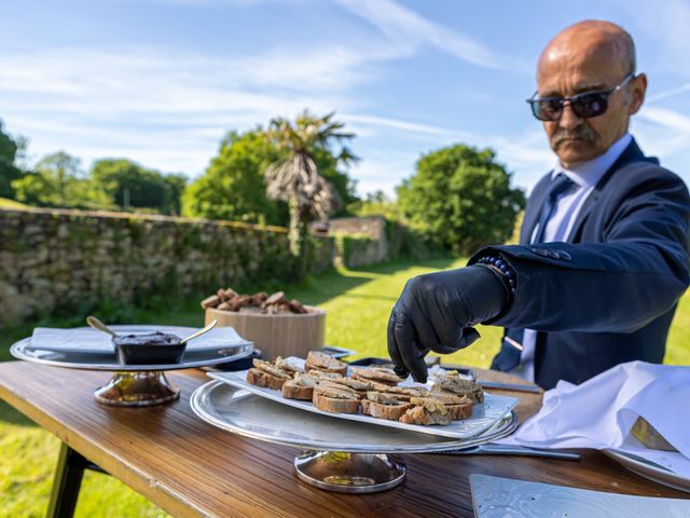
Find the bigger object: the silver serving platter at <322, 426> or the glass bowl with dark spread at <149, 349>.
Answer: The silver serving platter.
For a two-finger grasp, how wide is the black latex glove at <441, 315>?
Answer: 0.081 meters.
Report the point-to-point distance between the sunglasses at <576, 103> and the glass bowl with dark spread at <149, 349>.
Answer: 0.826 meters.
Of the two, the white cloth napkin at <107, 348> and the silver serving platter at <322, 426>, which is closest to the camera?
Answer: The silver serving platter.
For real, which is bigger: the white cloth napkin at <107, 348> or the wooden bowl at <276, 330>?
Answer: The white cloth napkin.
